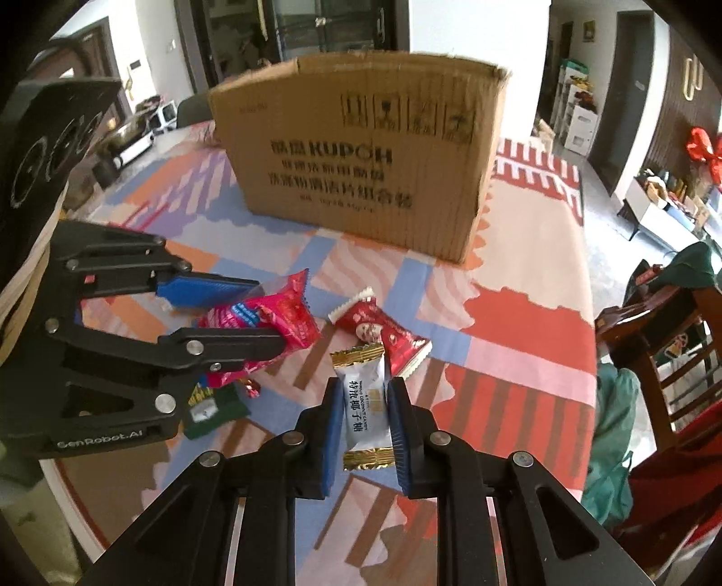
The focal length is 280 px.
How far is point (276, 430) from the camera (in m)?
0.155
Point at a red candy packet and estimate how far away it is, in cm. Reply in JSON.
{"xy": [359, 316], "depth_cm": 17.8}
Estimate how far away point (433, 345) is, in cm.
18.1
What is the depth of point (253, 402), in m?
0.165
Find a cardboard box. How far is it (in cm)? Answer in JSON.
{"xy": [377, 145], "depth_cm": 15.7}
